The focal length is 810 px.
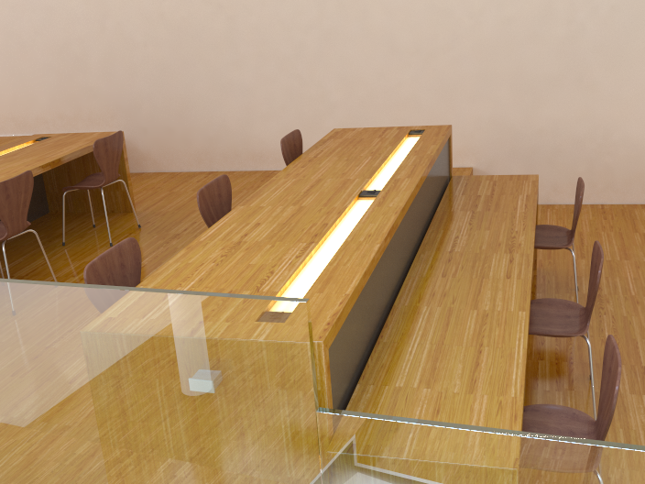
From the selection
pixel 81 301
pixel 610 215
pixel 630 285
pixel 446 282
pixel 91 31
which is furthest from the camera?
pixel 91 31

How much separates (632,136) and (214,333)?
16.2 ft

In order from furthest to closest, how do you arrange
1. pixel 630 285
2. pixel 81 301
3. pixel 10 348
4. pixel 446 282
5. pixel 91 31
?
pixel 91 31, pixel 630 285, pixel 446 282, pixel 10 348, pixel 81 301

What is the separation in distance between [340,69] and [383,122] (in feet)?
1.81

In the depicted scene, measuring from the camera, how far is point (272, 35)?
6693 millimetres

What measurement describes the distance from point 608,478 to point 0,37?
6.91 metres

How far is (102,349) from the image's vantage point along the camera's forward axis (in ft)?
7.71

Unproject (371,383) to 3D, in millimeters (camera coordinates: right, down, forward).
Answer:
(159, 460, 2635)

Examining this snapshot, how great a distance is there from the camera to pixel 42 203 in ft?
20.2

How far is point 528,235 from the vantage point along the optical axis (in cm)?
396

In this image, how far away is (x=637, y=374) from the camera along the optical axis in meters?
3.82

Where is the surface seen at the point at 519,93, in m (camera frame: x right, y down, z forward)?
(1.50, -1.14, 6.35)

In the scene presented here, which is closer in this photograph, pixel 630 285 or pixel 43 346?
pixel 43 346

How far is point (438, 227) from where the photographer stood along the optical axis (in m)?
4.18

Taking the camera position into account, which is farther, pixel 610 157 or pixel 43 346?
pixel 610 157

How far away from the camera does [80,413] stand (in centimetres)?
246

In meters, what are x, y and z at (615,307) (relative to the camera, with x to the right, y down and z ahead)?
(1.62, 0.36, 4.56)

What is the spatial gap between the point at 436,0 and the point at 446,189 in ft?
6.81

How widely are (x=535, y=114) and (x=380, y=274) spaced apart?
376 centimetres

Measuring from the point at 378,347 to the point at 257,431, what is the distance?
75 centimetres

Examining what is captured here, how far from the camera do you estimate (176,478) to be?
2417 millimetres

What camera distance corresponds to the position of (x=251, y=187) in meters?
6.53

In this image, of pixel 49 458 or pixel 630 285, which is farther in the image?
pixel 630 285
